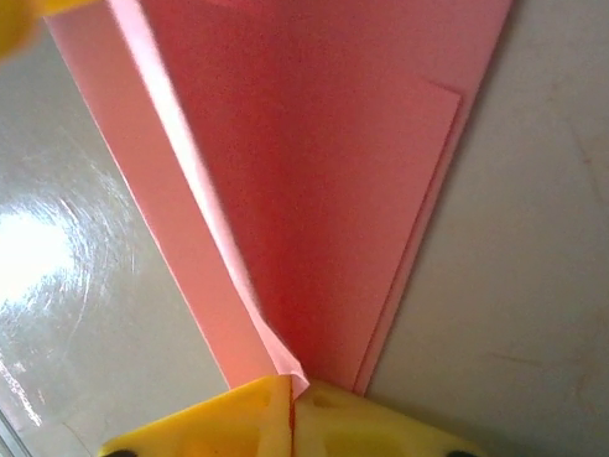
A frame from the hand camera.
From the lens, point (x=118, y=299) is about 13 centimetres away.
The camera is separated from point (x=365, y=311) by 8 centimetres.
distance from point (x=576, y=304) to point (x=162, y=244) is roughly 8 centimetres
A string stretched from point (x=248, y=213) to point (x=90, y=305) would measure 8 centimetres.
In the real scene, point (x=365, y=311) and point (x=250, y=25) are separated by 4 centimetres, point to point.
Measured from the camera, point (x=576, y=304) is 6 centimetres away.
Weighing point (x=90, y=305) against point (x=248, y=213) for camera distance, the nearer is point (x=248, y=213).
